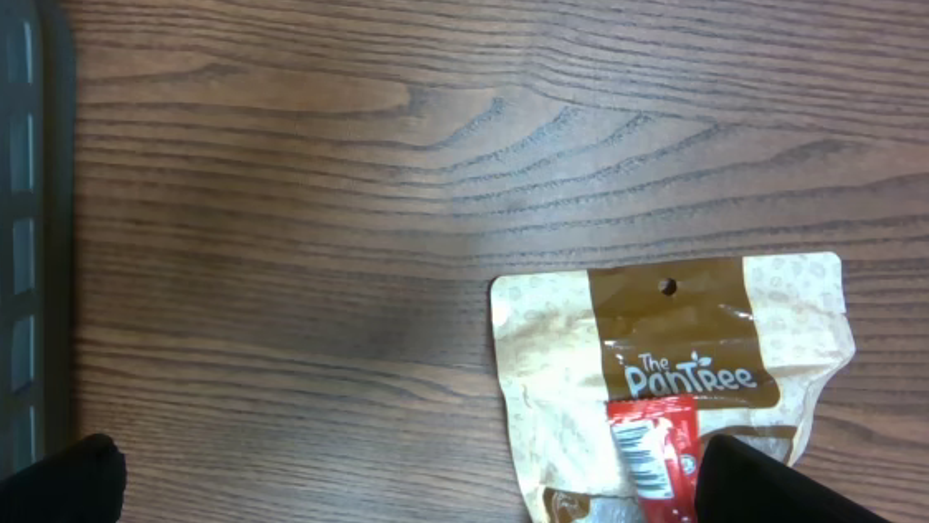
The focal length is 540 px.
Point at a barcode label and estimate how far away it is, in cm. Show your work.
Position in the image: (637, 442)
Edges: (632, 422), (658, 499)
Span in pixels = √((658 − 632)² + (499 − 422)²) = 81 px
Physical span ≈ 3.6 cm
Distance from the camera = focal length × physical span ÷ span in pixels = 540 × 3.6 ÷ 81 = 24.0 cm
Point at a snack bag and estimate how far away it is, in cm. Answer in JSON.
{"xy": [718, 330], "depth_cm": 23.7}
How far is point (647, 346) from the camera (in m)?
0.232
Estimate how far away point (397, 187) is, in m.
0.236
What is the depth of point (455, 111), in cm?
23.0
